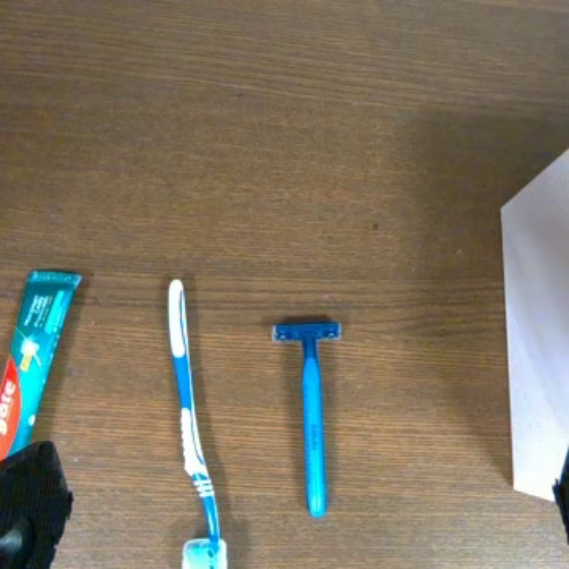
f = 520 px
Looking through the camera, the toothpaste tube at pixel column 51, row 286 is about 31.3 centimetres away.
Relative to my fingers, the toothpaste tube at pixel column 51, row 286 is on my left.
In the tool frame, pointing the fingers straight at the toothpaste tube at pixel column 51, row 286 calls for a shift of 16.2 centimetres to the left and 6.6 centimetres down.
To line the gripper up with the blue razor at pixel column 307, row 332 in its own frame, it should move 0.6 centimetres to the left and 9.5 centimetres down.
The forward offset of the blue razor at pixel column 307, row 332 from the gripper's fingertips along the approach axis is 20.4 centimetres.
